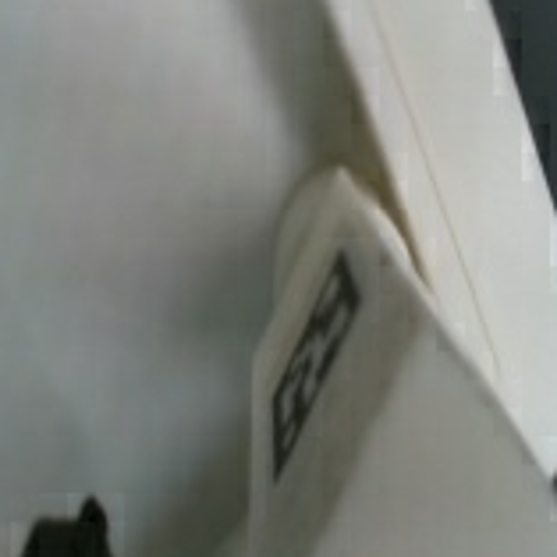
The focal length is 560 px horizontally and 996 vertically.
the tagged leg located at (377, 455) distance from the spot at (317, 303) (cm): 2.9
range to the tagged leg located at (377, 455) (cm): 5.5
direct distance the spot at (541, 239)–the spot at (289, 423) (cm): 7.7
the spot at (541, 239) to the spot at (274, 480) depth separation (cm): 5.1
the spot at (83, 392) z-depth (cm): 15.2
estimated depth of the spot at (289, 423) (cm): 7.2
